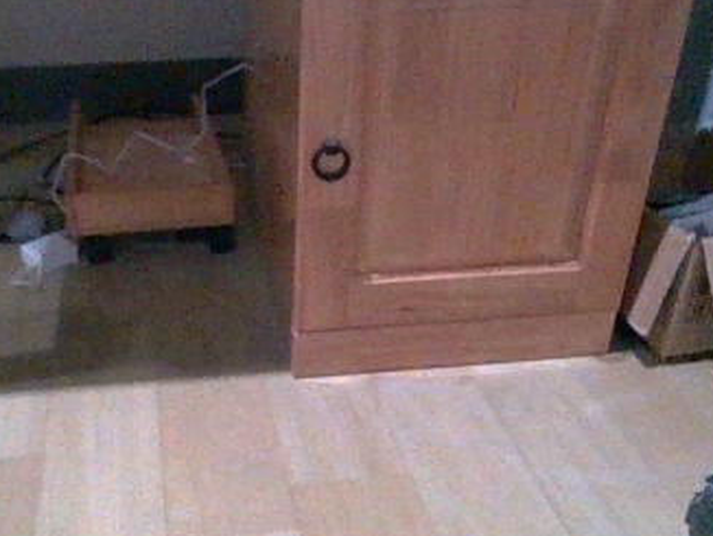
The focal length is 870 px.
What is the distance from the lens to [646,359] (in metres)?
1.112

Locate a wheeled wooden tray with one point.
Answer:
(145, 173)

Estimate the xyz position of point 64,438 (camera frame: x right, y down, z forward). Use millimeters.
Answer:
(-327, 191, 937)

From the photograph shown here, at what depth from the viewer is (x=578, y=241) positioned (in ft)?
3.475

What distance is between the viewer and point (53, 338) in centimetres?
111.4

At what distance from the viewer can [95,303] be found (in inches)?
47.12

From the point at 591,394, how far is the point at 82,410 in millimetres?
596

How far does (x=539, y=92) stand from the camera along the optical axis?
0.963 metres

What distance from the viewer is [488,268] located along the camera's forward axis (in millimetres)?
1045

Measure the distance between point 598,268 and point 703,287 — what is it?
11.9cm

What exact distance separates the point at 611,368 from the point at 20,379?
725 mm

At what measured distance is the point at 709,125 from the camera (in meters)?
1.420

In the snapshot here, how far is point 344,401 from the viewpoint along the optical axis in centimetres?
102.1

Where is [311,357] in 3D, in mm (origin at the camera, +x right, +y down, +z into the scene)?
(-55, 108, 1043)

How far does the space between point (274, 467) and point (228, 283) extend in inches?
16.02

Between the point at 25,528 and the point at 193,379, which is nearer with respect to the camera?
the point at 25,528

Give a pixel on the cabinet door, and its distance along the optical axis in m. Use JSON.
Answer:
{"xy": [488, 130], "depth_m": 0.967}

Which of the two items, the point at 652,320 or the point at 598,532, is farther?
the point at 652,320
